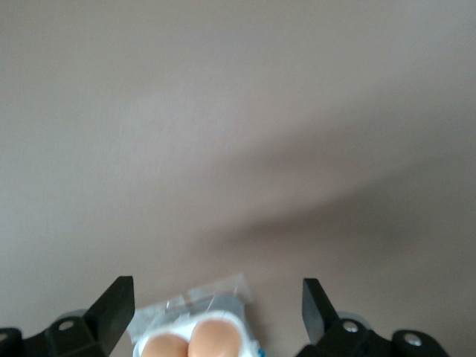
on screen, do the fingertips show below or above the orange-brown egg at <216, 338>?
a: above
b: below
a: above
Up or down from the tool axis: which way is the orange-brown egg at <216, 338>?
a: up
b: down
b: down
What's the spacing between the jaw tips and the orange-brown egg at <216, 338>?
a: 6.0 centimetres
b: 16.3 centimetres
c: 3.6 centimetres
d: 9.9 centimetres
d: 9.9 centimetres
